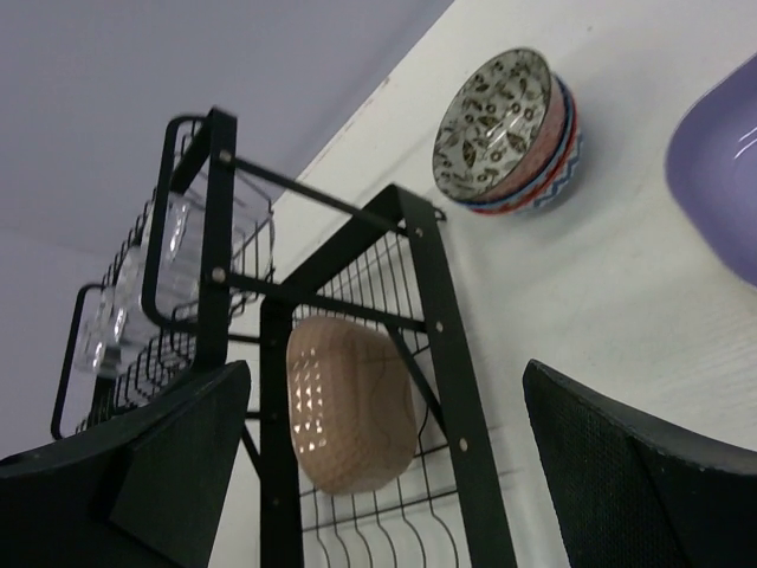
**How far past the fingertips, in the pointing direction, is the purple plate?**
0.153 metres

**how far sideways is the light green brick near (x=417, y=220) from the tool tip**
I'd need a view that shows the light green brick, and this one doesn't.

